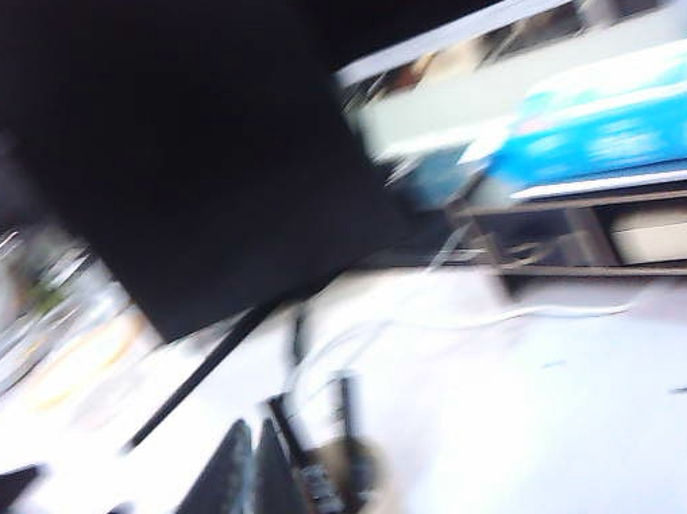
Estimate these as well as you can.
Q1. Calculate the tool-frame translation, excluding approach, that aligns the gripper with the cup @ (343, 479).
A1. right: 0.9 inches; down: 10.4 inches

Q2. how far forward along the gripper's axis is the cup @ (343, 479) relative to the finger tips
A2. 6.5 inches

